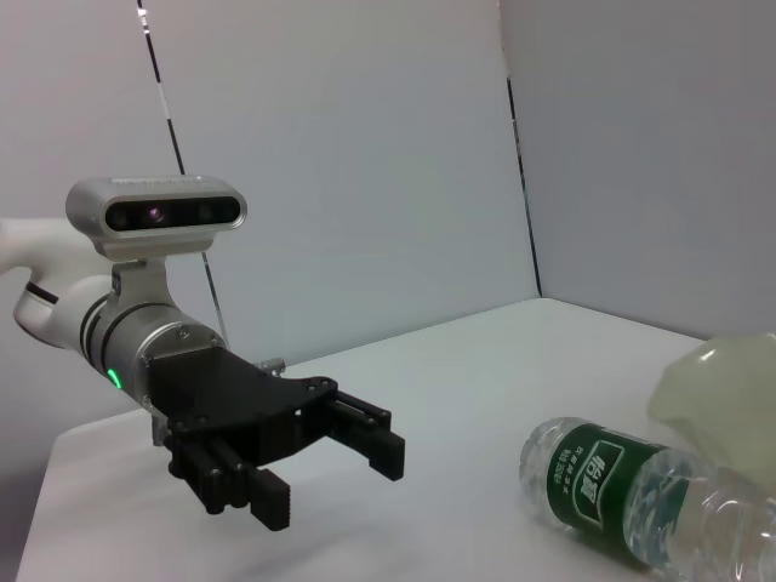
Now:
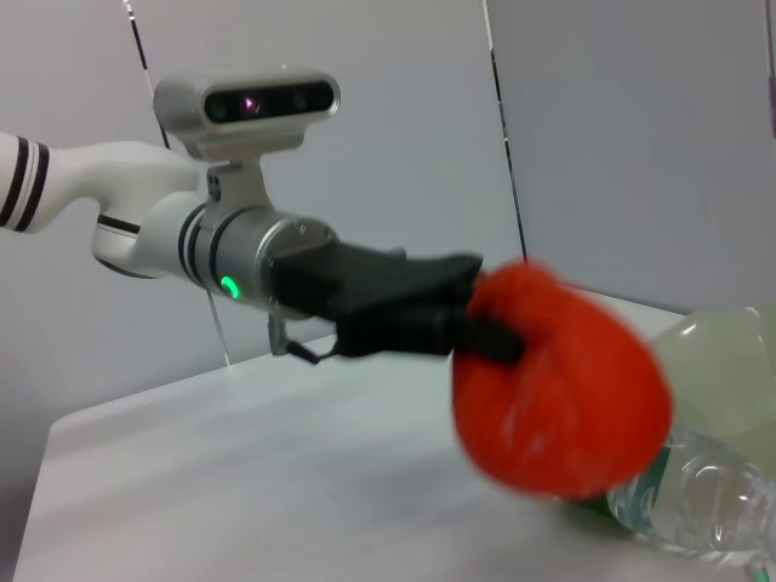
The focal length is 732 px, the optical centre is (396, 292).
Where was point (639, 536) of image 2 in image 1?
[656, 571]
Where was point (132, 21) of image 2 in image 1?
[147, 35]
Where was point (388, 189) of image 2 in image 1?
[401, 206]
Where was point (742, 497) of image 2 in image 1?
[764, 534]
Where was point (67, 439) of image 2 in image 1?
[70, 452]
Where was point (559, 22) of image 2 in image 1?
[578, 41]
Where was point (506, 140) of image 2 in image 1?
[521, 158]
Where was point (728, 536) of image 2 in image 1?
[748, 575]
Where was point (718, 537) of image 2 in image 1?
[738, 576]
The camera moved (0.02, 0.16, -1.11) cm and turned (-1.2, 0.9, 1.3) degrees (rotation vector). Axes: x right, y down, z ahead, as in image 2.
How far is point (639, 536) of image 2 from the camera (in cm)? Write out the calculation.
In image 1: (656, 571)
Lens distortion: small
With the camera's turn undone = (656, 571) rotated by (1.2, -0.9, -1.3) degrees = (647, 546)
Disparity in y = 546 - 536 = 10 px
Pixels from centre = 546 - 292 = 254 px
Depth = (focal length · move down - pixels from centre · move ahead) / disparity = (732 · 0.16 - 254 · (-1.11)) / 10 = (117.12 - (-281.94)) / 10 = 399.06 / 10 = 39.9 cm
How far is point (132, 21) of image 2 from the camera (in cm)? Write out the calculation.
In image 1: (147, 35)
Lens distortion: small
With the camera's turn undone = (147, 35) rotated by (1.2, -0.9, -1.3) degrees = (126, 22)
Disparity in x = 126 - 132 = -6 px, too small to triangulate
Depth ≈ 76.5 cm
